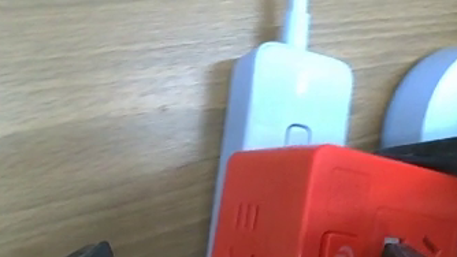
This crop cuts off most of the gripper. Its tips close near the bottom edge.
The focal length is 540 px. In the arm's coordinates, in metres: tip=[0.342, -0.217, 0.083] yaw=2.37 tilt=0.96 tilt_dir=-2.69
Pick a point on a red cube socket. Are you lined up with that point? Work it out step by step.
Red cube socket: at (308, 215)
Spot straight below the gripper: (175, 236)
Offset right in the image ≈ 0.011 m
Offset up in the image ≈ 0.010 m
Image right, in the arm's axes = (cos(yaw), sin(yaw)) = (cos(2.37), sin(2.37)) = (-0.717, 0.697)
Image up, in the arm's axes = (-sin(yaw), cos(yaw)) = (-0.697, -0.717)
Move = offset right × image right + offset up × image up = 0.011 × (-0.717, 0.697) + 0.010 × (-0.697, -0.717) = (-0.015, 0.000) m
Target = tip + move = (0.342, -0.217) + (-0.015, 0.000) = (0.327, -0.217) m
Length of the move = √((-0.015)² + 0.000²) = 0.015 m
Lined up (within 0.02 m)? 0.015 < 0.02, so yes
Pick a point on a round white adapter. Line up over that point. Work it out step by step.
Round white adapter: at (450, 96)
Spot straight below the gripper: (175, 236)
Offset right in the image ≈ 0.115 m
Offset up in the image ≈ 0.059 m
Image right, in the arm's axes = (cos(yaw), sin(yaw)) = (cos(2.37), sin(2.37)) = (-0.717, 0.697)
Image up, in the arm's axes = (-sin(yaw), cos(yaw)) = (-0.697, -0.717)
Move = offset right × image right + offset up × image up = 0.115 × (-0.717, 0.697) + 0.059 × (-0.697, -0.717) = (-0.124, 0.038) m
Target = tip + move = (0.342, -0.217) + (-0.124, 0.038) = (0.218, -0.179) m
Length of the move = √((-0.124)² + 0.038²) = 0.130 m
Lined up before the move (within 0.02 m)? 0.130 ≥ 0.02, so no
